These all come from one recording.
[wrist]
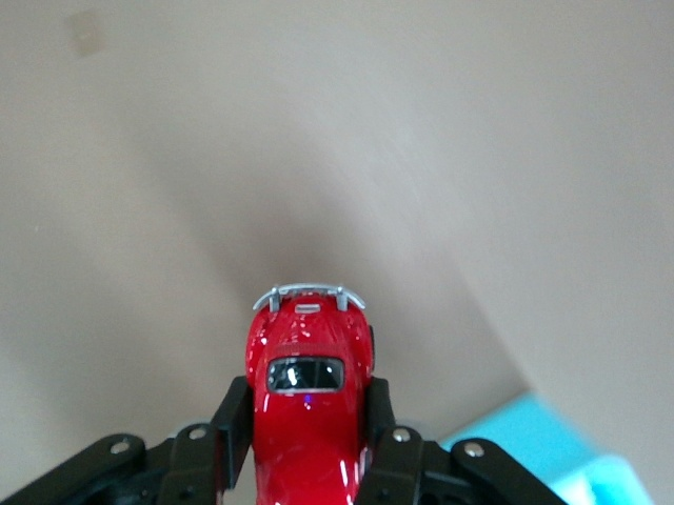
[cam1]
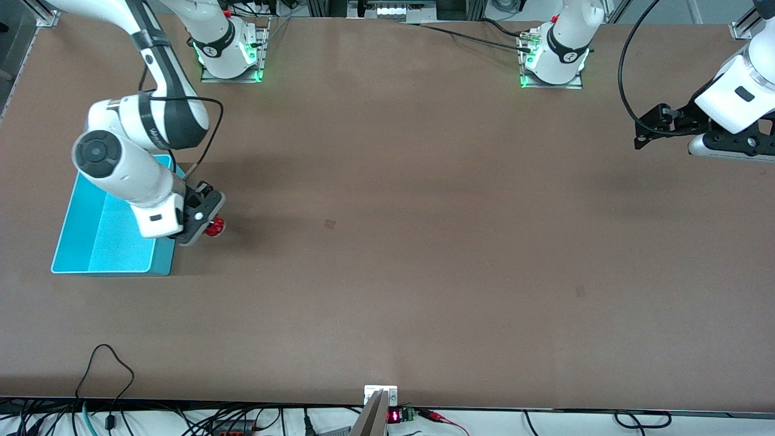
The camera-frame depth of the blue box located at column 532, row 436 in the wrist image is 0.286 m.
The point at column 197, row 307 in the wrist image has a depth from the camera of 0.329 m.
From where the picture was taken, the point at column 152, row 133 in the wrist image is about 0.307 m away.
